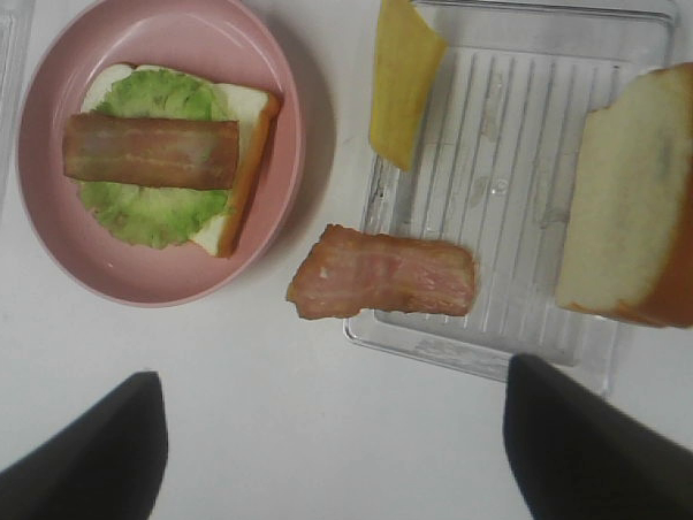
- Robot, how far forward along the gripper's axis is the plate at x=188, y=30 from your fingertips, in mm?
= 312
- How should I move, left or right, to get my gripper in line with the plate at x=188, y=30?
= left
